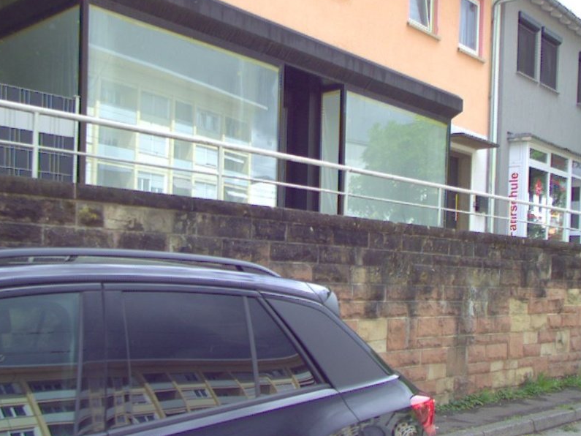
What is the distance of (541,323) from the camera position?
368 inches

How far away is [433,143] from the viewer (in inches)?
551

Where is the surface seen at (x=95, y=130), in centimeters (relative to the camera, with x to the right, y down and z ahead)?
(-227, -97, 834)

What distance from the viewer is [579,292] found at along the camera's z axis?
10087 millimetres

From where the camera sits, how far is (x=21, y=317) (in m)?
1.82

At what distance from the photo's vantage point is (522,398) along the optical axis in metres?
8.36

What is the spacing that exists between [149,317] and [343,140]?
9.90m

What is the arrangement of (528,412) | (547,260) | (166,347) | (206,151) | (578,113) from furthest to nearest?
(578,113)
(206,151)
(547,260)
(528,412)
(166,347)

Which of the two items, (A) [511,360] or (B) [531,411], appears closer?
(B) [531,411]

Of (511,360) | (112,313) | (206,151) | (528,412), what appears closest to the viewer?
(112,313)

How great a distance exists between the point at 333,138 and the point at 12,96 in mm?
7861

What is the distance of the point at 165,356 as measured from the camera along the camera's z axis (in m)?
2.98

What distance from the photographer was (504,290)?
8.57 meters

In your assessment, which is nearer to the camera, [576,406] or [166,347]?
[166,347]

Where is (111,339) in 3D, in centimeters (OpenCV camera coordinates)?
(-83, 54, 327)

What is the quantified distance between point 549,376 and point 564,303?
96 centimetres

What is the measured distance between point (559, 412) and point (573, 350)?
240cm

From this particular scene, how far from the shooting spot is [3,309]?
1756mm

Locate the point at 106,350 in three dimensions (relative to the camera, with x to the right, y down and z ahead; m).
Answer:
(-0.87, 0.60, 3.29)

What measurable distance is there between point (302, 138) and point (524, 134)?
7.70 meters

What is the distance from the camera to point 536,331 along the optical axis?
9.25 meters

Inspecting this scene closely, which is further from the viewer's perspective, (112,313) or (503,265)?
(503,265)

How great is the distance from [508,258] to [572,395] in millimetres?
1821
